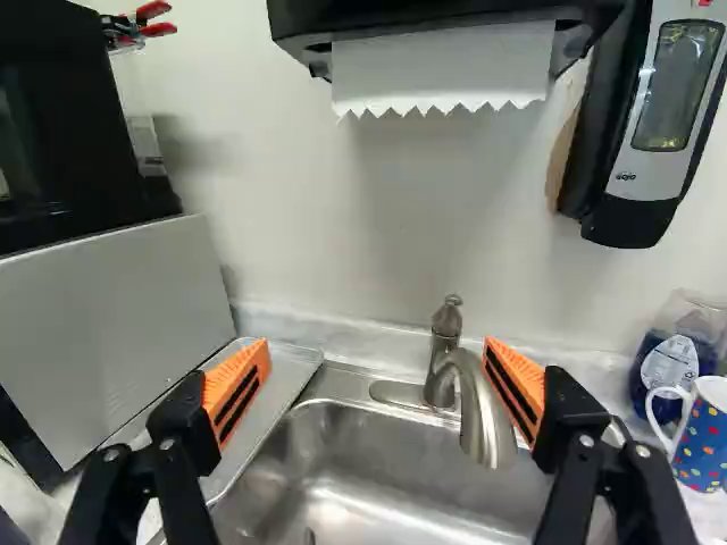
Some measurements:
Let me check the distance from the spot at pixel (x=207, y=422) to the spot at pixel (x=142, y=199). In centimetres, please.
Looks like 49.9 cm.
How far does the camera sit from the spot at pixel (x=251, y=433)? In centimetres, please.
Looks like 45.1 cm.
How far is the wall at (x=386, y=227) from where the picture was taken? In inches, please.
Maybe 20.2 in.
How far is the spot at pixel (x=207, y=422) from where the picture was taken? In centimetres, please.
About 11.6 cm from the camera.
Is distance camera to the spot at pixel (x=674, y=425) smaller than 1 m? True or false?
true
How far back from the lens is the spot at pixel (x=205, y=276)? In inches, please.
That's 21.7 in.
